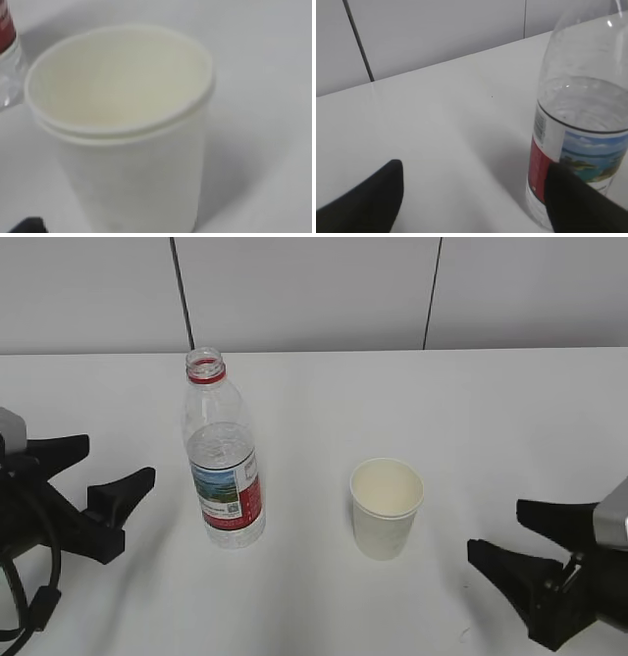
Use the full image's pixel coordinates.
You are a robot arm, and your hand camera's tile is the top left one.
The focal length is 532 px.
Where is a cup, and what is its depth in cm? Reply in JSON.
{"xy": [123, 135], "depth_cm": 19.2}
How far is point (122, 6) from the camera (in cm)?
44.0
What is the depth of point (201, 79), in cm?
21.3
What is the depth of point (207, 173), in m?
0.288
